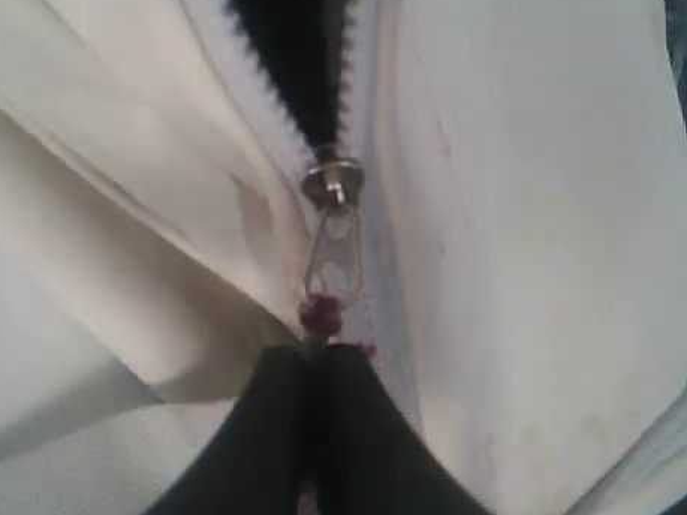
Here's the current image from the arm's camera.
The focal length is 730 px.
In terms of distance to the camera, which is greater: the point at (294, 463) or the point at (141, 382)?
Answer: The point at (141, 382) is further away.
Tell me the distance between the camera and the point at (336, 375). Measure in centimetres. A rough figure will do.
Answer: About 11cm.
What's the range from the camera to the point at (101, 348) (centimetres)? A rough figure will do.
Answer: That's 22cm.
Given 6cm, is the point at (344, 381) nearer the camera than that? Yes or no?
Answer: no
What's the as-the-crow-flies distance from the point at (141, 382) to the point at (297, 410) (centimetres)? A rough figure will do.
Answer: Estimated: 13cm.
